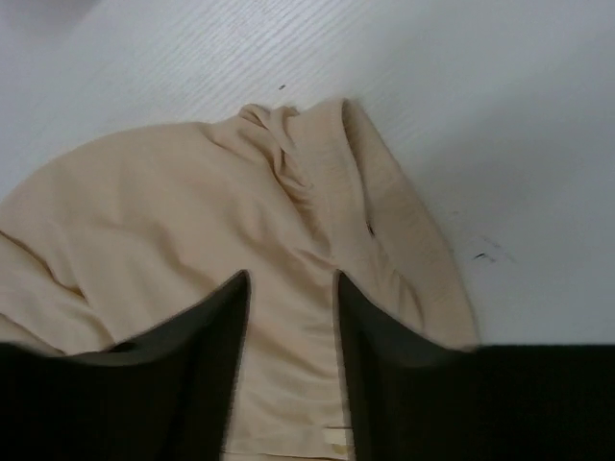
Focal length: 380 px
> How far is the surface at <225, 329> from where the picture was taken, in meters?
0.100 meters
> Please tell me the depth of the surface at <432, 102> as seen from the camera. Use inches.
8.9 inches
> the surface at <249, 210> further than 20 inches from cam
no
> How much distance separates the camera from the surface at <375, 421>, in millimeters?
62 millimeters
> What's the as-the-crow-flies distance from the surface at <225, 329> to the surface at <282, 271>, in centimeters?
19.0 centimeters
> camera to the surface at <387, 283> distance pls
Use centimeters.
28.0 centimeters
